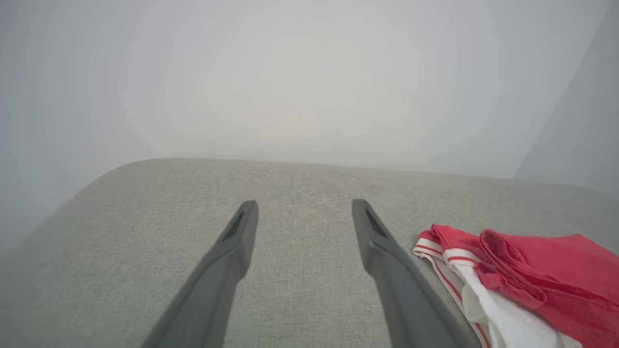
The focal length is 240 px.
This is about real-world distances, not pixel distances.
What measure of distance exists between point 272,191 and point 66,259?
0.219 meters

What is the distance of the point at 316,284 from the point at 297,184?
148mm

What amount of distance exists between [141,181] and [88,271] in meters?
0.151

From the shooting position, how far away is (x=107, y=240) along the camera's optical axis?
9.53 inches

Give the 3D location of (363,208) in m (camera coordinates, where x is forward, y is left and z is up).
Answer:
(0.093, -0.022, -0.016)

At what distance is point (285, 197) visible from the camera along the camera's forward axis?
30.4cm

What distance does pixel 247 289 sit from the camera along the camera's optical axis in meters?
0.201

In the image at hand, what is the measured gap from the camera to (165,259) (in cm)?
22.2

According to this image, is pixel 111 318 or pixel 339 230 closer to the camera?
pixel 111 318

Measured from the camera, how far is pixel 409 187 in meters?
0.337

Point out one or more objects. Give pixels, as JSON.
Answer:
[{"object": "garment", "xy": [541, 266]}]

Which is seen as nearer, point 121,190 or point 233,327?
point 233,327

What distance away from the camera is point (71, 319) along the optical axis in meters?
0.175

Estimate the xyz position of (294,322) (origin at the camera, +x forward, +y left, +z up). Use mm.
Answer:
(183, 10, -119)

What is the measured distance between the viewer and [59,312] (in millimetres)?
179

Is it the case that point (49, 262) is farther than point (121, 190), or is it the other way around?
point (121, 190)

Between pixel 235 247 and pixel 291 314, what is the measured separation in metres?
0.143

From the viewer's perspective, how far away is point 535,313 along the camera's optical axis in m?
0.190
